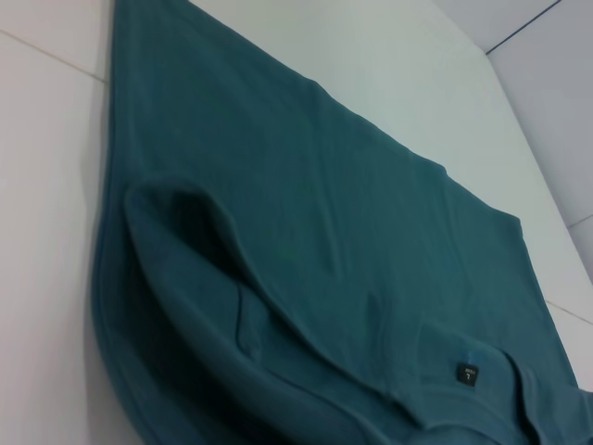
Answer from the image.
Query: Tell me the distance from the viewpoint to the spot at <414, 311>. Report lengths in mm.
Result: ~414 millimetres.
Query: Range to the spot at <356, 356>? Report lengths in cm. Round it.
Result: ~32 centimetres.
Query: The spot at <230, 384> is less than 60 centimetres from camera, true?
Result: Yes.
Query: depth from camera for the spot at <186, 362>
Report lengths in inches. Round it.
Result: ~10 inches.
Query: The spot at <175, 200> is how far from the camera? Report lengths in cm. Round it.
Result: ~28 centimetres.
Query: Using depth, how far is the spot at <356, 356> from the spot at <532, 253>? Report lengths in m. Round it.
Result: ~0.46 metres.
